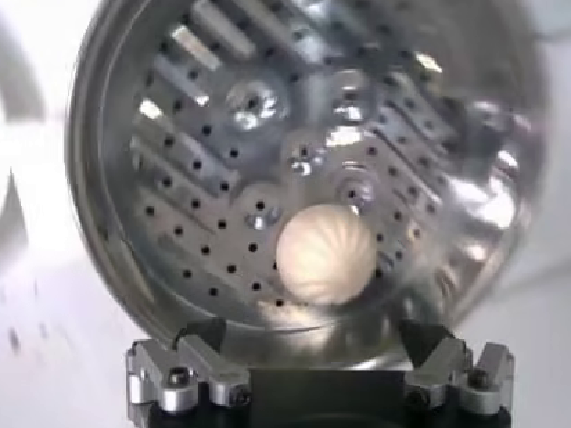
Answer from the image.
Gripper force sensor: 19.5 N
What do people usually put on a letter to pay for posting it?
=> A postage stamp
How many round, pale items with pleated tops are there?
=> One
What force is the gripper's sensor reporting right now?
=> The gripper's force sensor reads 19.5 N.
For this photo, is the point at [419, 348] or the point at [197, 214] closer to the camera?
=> The point at [419, 348]
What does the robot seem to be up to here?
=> Picking or placing a bun in a steamer
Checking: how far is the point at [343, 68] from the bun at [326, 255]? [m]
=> 0.147 metres
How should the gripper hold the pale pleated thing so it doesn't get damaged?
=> Gently, by its sides, without squeezing
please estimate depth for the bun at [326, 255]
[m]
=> 0.335 metres
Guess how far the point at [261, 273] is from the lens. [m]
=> 0.363 metres
